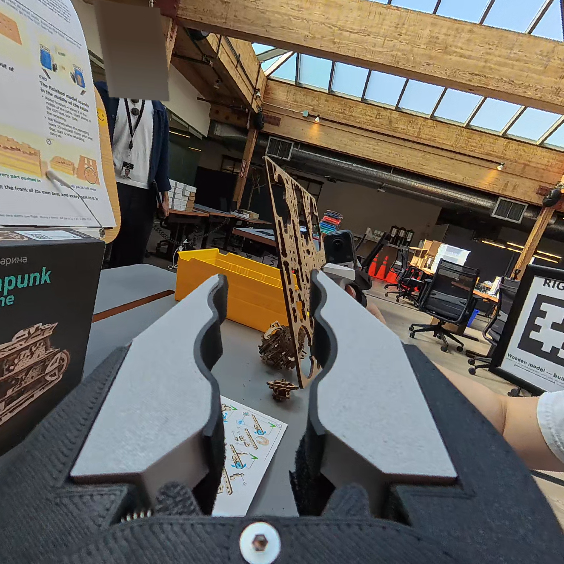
| pixel (161, 339) depth value | 94 mm |
| pixel (139, 366) depth value | 85 mm |
| pixel (370, 330) depth value | 99 mm |
| pixel (47, 194) depth value | 408 mm |
